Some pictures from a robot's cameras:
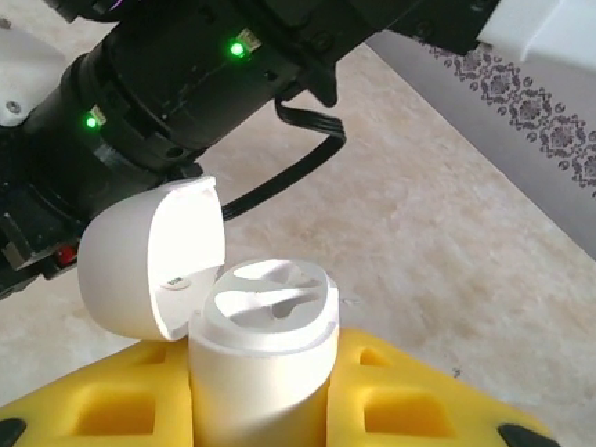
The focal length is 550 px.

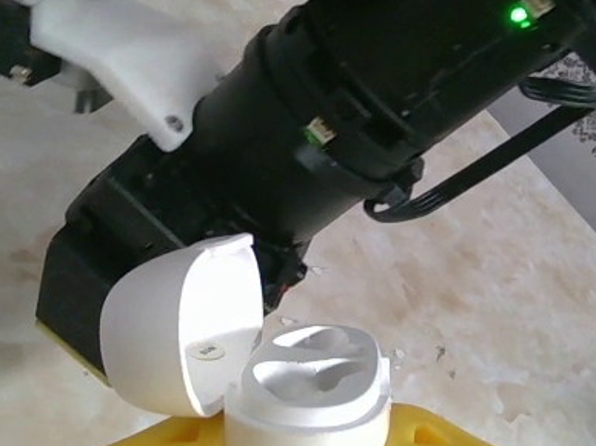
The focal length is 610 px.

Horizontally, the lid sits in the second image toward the left.
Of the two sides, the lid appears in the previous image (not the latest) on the left.
